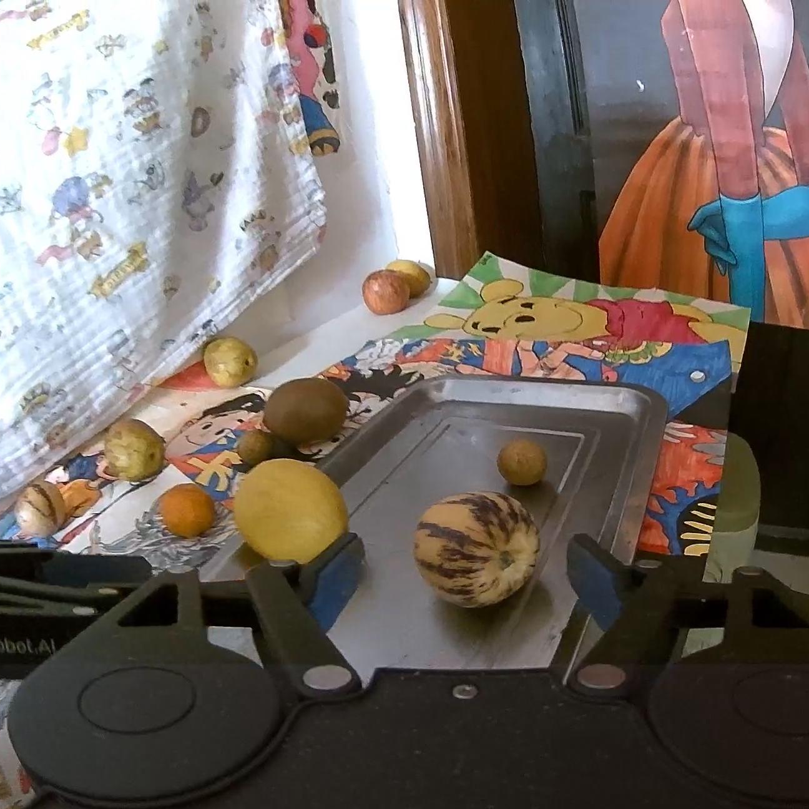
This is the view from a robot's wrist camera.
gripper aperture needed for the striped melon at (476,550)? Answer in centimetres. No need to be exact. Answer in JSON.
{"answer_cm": 5}
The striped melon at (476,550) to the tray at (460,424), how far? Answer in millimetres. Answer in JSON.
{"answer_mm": 172}
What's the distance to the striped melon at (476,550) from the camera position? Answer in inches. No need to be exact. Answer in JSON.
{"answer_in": 7}
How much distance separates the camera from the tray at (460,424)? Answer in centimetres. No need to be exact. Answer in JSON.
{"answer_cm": 34}
